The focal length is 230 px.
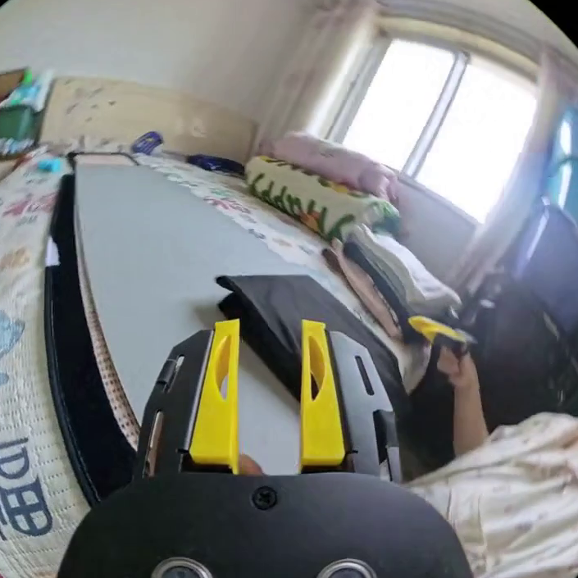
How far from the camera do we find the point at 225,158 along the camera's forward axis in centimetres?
251.8

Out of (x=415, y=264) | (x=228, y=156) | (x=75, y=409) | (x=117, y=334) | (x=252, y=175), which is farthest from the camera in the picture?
(x=228, y=156)

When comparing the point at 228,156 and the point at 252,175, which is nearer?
the point at 252,175

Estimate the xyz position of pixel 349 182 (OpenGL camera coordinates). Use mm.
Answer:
(409, 715, -1442)

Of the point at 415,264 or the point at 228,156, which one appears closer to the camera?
the point at 415,264

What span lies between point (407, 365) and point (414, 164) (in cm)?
214.5

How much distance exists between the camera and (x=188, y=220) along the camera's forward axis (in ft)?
2.385

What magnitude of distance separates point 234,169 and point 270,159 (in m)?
0.849

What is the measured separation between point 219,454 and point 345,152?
5.883ft

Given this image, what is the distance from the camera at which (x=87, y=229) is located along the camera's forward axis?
0.437m

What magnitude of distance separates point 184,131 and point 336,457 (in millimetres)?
3089

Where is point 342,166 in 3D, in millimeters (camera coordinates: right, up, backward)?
(370, 844, -1453)

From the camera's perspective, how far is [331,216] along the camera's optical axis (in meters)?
1.365

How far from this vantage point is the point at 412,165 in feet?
6.397

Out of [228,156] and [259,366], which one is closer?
[259,366]

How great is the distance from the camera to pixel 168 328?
31.8cm

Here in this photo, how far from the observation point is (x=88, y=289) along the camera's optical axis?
0.993 ft

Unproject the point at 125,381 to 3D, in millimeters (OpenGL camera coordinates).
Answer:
(-197, -107, -218)

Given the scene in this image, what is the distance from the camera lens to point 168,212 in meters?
0.720

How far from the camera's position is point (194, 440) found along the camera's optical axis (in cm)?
5.7

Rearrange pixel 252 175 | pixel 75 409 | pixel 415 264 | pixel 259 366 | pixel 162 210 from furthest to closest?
1. pixel 252 175
2. pixel 415 264
3. pixel 162 210
4. pixel 259 366
5. pixel 75 409

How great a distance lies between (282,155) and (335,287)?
1.500 m

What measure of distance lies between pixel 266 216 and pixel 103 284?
1.060 metres
